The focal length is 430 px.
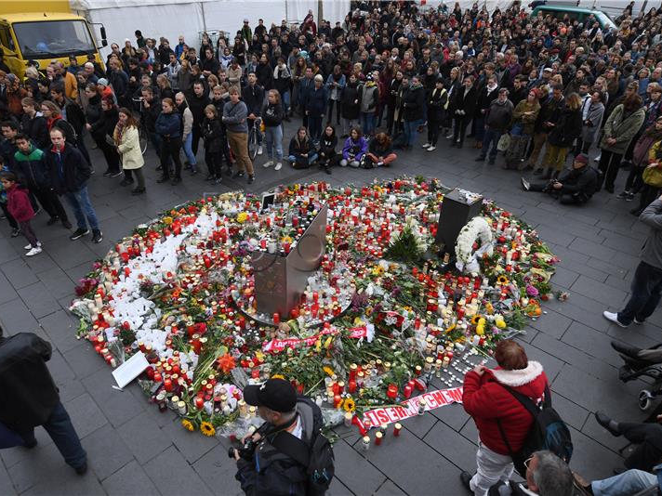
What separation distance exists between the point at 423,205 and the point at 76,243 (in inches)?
238

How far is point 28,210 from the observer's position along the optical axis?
643 centimetres

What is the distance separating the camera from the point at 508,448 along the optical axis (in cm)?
307

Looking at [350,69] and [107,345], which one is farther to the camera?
[350,69]

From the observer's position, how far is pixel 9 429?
3368 mm

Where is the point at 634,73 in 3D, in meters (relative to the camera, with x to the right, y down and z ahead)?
(8.30, -4.76, 11.76)

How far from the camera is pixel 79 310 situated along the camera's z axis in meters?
5.58

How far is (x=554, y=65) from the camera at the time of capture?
11.8 metres

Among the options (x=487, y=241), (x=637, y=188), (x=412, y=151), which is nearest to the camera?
(x=487, y=241)

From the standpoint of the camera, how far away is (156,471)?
3.89 meters

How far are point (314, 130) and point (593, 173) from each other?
6597 millimetres

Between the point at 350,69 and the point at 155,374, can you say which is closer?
the point at 155,374

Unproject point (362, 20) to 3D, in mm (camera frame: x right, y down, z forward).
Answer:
(1552, -11270, 21428)

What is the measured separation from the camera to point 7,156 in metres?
7.04

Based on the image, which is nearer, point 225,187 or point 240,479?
point 240,479

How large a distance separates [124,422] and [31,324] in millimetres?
2199

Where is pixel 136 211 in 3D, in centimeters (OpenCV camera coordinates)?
(-362, -68, 806)

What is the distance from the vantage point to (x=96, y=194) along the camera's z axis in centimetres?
865

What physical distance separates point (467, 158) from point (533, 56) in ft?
27.1

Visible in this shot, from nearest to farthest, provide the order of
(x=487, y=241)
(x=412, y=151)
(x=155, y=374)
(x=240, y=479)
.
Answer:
(x=240, y=479), (x=155, y=374), (x=487, y=241), (x=412, y=151)

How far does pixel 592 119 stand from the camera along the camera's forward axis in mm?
9306

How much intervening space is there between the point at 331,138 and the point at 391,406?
6912mm

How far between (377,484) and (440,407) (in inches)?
44.0
